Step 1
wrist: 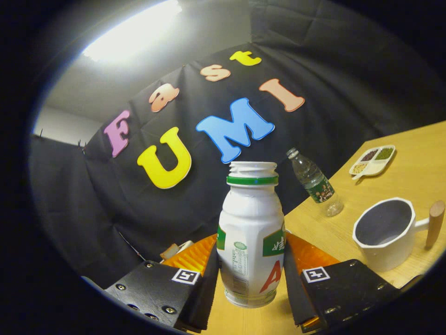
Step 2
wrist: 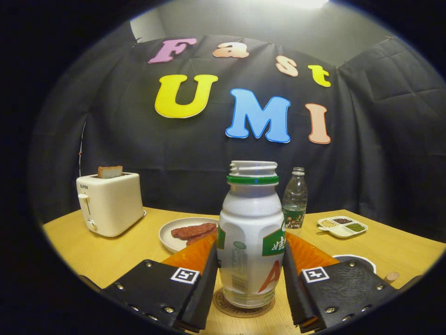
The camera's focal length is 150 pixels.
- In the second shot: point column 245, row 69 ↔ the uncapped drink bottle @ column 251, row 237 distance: 97.5 cm.
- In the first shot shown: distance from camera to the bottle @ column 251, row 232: 9.1 cm.
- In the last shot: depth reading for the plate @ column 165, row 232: 31.2 cm.
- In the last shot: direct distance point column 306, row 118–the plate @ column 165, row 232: 89.9 cm.
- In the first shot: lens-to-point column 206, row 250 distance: 10.4 cm.
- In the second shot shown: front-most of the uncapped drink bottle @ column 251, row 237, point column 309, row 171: The uncapped drink bottle @ column 251, row 237.
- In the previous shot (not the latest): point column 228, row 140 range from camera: 78.2 cm.
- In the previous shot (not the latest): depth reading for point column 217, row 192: 74.7 cm.
